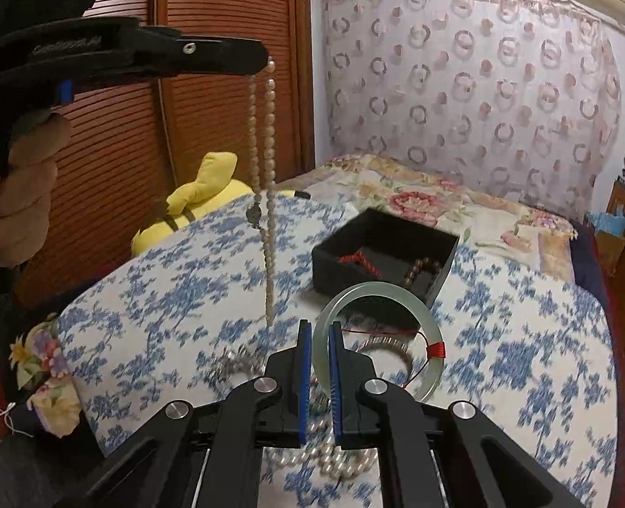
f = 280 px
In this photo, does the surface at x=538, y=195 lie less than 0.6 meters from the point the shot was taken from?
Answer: no
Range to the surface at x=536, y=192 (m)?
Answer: 1.535
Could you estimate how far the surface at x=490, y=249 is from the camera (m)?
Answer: 0.859
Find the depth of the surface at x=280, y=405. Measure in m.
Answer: 0.074
